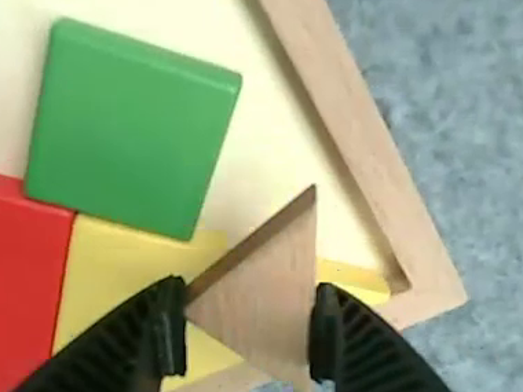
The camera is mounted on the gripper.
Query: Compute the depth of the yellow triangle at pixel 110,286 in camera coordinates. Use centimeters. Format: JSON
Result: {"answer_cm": 13}
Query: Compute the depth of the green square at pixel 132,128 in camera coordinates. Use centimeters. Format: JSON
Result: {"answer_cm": 12}
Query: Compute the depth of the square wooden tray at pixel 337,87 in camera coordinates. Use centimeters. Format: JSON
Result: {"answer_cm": 11}
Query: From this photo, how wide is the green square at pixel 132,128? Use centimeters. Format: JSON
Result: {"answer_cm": 3}
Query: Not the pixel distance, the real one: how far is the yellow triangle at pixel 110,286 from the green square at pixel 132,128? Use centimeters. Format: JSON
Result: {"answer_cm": 4}
